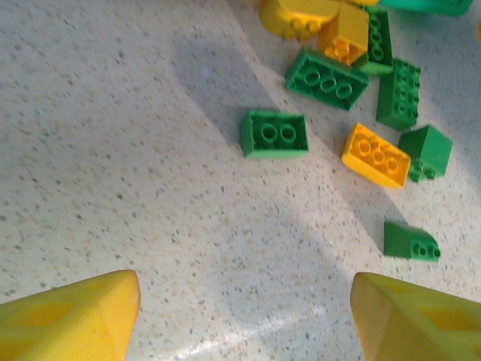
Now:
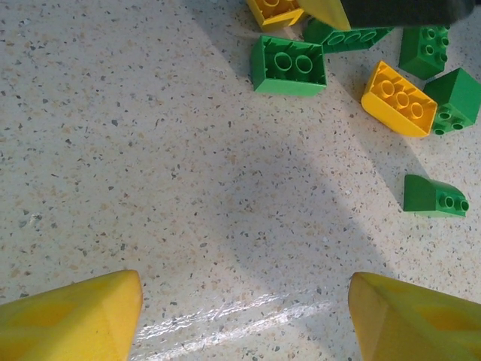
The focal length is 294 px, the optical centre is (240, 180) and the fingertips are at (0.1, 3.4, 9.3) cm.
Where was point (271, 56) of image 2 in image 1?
[258, 128]
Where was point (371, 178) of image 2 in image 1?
[353, 227]
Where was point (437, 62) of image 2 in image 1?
[410, 117]
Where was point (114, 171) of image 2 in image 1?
[120, 241]
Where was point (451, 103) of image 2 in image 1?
[422, 158]
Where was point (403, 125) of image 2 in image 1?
[381, 179]
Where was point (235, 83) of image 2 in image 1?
[227, 150]
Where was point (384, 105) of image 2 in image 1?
[362, 164]
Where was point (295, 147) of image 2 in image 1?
[283, 205]
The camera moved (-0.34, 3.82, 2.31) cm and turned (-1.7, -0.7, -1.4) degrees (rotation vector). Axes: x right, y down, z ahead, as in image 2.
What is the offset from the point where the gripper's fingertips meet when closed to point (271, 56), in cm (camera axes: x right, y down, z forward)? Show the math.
In image 1: (258, 128)
Lens distortion: small
With the camera's turn undone = (258, 128) rotated by (1.7, 0.7, 1.4) degrees = (263, 119)
Shift in y = 119 - 56 = 63 px
Pixels from centre = 119 - 180 = -61 px
Depth = (focal length * move down - pixels from centre * move ahead) / shift = (294 * 3.82 - (-61) * 2.31) / 63 = (1123.08 - (-140.91)) / 63 = 1263.99 / 63 = 20.1 cm
Right of the camera = (x - centre x) * depth / focal length = (271 - 240) * 20.1 / 294 = 2.1 cm
Down from the camera = (y - centre y) * depth / focal length = (56 - 180) * 20.1 / 294 = -8.5 cm
From the fingertips = (right, down, depth) - fingertips = (2.1, -8.5, 20.1) - (0.1, 3.4, 9.3) = (2.0, -11.9, 10.8) cm
Would closing now pinch that exact spot? no
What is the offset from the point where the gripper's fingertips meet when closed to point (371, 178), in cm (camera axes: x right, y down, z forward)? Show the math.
In image 1: (353, 227)
Lens distortion: small
With the camera's turn undone = (353, 227) rotated by (1.7, 0.7, 1.4) degrees = (356, 221)
Shift in y = 221 - 178 = 43 px
Pixels from centre = 221 - 180 = 41 px
Depth = (focal length * move down - pixels from centre * move ahead) / shift = (294 * 3.82 - 41 * 2.31) / 43 = (1123.08 - 94.71) / 43 = 1028.37 / 43 = 23.9 cm
Right of the camera = (x - centre x) * depth / focal length = (371 - 240) * 23.9 / 294 = 10.6 cm
Down from the camera = (y - centre y) * depth / focal length = (178 - 180) * 23.9 / 294 = -0.2 cm
From the fingertips = (right, down, depth) - fingertips = (10.6, -0.2, 23.9) - (0.1, 3.4, 9.3) = (10.5, -3.6, 14.6) cm
Would closing now pinch that exact spot? no
